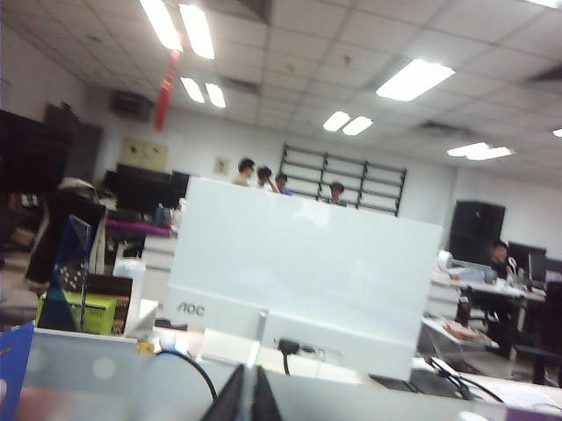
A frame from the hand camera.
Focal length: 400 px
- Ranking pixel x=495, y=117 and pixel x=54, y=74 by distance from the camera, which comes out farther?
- Pixel x=54, y=74
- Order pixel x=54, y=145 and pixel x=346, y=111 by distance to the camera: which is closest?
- Pixel x=54, y=145
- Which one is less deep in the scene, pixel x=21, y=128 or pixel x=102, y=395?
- Pixel x=102, y=395
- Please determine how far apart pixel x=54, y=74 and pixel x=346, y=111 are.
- 4.55 m
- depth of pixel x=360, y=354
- 0.80 m
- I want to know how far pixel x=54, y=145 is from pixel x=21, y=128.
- 0.33 m
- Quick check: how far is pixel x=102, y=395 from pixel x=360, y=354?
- 0.47 m
